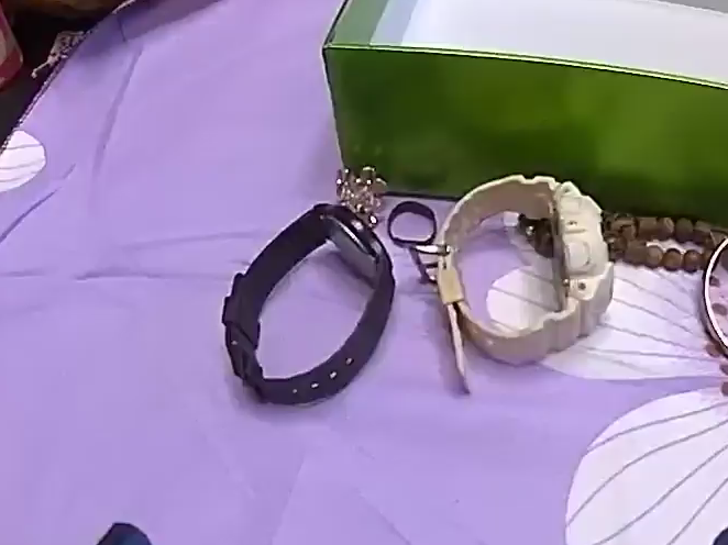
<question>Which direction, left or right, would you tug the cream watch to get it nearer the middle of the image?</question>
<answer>left</answer>
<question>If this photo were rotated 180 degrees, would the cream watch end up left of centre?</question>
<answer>yes</answer>
